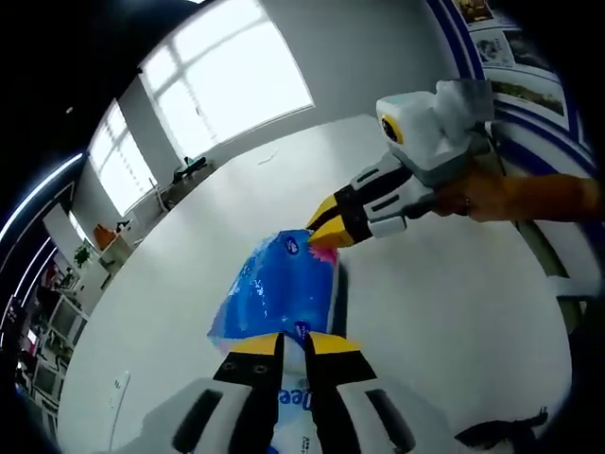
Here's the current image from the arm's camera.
the spot at x=432, y=321 observed depth = 140 mm.
the spot at x=282, y=123 camera depth = 1964 mm.
the spot at x=318, y=224 distance from viewpoint = 217 mm.
the spot at x=151, y=339 camera range = 233 mm.
the spot at x=318, y=182 depth value = 449 mm.
the spot at x=206, y=237 vs the spot at x=449, y=224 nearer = The spot at x=449, y=224.
